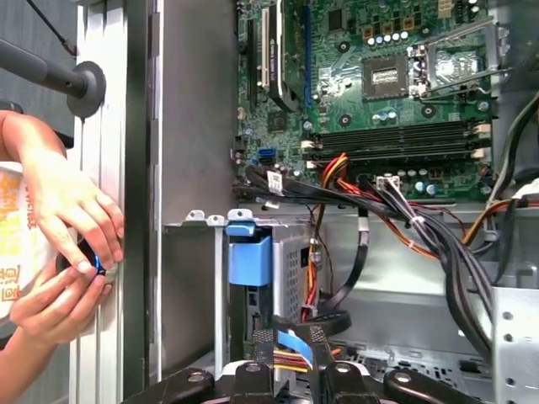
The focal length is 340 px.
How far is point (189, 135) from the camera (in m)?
0.296
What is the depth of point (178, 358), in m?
0.266
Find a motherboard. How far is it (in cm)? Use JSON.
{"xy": [381, 82], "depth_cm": 31.7}
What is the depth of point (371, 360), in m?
0.301
